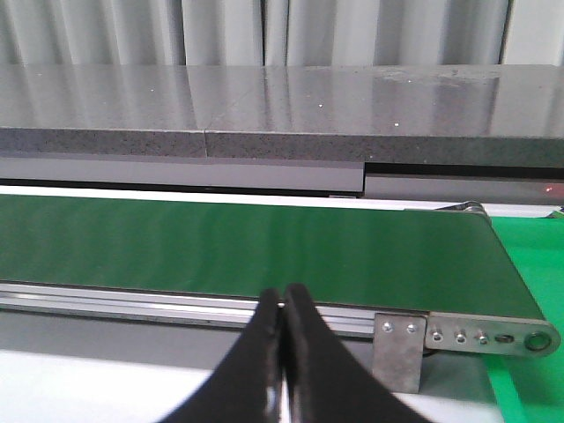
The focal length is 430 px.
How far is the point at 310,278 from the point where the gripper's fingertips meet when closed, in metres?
0.22

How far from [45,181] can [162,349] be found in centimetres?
45.2

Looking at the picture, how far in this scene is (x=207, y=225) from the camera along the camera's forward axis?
1.344ft

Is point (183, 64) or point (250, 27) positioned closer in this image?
point (250, 27)

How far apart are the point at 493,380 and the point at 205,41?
114.3 centimetres

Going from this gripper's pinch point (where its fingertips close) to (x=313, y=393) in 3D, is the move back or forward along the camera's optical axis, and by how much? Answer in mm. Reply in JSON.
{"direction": "back", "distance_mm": 49}

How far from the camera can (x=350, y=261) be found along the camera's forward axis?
0.35 meters

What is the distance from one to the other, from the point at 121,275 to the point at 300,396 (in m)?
0.30

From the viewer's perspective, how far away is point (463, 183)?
59.2 centimetres

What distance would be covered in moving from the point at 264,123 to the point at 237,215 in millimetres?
245

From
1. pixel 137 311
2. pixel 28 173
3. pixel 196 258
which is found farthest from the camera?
pixel 28 173

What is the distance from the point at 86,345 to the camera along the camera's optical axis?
0.37 metres

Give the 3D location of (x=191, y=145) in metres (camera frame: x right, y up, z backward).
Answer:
(-0.124, 0.078, -0.613)

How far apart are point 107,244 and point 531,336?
0.33m

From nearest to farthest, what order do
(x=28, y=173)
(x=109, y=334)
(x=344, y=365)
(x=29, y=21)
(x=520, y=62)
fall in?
(x=344, y=365) → (x=109, y=334) → (x=28, y=173) → (x=520, y=62) → (x=29, y=21)

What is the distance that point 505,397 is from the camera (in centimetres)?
27.6

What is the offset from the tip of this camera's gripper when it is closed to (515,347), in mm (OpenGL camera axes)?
(151, -63, -168)

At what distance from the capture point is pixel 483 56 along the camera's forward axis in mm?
1102

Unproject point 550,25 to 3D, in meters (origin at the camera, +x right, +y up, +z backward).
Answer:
(0.638, 0.413, -1.028)

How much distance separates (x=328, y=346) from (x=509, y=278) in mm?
294

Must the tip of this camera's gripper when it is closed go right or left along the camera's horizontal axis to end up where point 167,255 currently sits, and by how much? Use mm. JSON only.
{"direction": "left", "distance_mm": 96}

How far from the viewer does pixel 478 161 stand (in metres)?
0.56

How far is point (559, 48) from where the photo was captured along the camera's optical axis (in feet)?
3.43

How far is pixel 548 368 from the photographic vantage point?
0.33 m

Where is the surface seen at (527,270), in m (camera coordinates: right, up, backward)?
(0.256, -0.071, -0.451)

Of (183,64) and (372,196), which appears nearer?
(372,196)

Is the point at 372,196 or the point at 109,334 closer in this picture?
the point at 109,334
